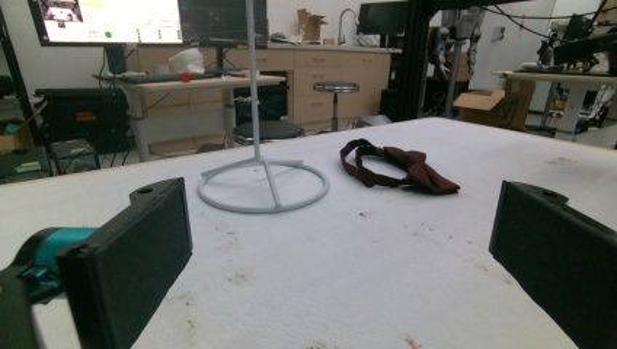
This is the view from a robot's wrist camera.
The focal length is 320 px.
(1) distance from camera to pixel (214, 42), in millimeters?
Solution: Approx. 1832 millimeters
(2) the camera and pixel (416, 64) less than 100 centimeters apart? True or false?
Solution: False
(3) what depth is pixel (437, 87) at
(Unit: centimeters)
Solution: Approx. 393 centimeters
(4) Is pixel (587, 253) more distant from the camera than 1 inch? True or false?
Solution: True
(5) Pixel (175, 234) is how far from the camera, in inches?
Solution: Approx. 3 inches
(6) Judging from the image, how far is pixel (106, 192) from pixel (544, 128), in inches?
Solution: Approx. 164 inches
